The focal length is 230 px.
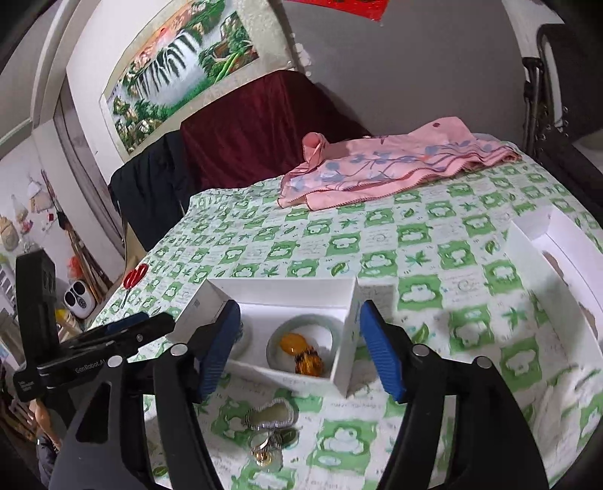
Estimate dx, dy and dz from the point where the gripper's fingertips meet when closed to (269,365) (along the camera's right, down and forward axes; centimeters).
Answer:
(-2.8, 7.1, 6.2)

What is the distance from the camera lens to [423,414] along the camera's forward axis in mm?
45

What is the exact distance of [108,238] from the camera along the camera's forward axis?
198.0cm

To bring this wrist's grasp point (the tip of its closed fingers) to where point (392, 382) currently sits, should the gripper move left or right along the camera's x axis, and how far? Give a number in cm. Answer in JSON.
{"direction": "right", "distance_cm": 3.0}

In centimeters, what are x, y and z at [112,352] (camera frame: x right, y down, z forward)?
(-11.6, 6.5, 9.8)

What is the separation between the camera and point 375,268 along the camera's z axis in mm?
249

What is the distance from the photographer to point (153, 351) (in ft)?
0.821

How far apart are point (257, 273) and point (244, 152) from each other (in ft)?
1.439

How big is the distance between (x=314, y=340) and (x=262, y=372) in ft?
0.223

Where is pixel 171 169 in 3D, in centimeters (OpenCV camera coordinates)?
(-53.4, -32.5, 82.4)

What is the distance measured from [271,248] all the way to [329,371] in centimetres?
22.5

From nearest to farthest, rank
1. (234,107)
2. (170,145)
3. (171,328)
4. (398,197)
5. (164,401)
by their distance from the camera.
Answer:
(164,401), (171,328), (398,197), (234,107), (170,145)

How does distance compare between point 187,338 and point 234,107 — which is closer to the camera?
point 187,338

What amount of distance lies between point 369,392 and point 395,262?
14.6cm

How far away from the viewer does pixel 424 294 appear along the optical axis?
19.6 cm

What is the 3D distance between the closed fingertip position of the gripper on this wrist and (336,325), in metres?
0.088

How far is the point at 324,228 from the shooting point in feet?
1.141

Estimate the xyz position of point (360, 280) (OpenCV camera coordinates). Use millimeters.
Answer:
(66, 35, 245)

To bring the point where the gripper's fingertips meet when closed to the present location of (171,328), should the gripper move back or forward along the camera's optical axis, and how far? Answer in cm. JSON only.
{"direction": "forward", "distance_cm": 3.6}

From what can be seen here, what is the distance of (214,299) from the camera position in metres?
0.277

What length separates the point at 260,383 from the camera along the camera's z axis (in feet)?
0.593

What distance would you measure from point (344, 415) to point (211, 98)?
946 millimetres

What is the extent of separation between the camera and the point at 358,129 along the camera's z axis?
2.126 feet

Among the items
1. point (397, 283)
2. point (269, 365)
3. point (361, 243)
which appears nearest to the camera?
point (269, 365)

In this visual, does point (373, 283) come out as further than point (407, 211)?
No

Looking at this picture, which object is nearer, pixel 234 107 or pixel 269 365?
pixel 269 365

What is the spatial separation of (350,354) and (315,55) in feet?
2.570
